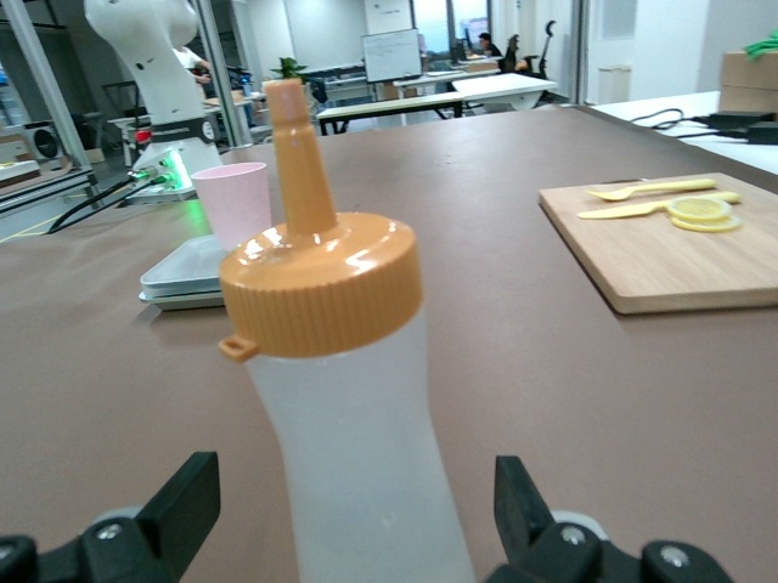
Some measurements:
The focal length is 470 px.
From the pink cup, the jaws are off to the right as seen in the photo.
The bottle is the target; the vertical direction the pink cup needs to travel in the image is down.
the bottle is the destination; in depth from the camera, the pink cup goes closer
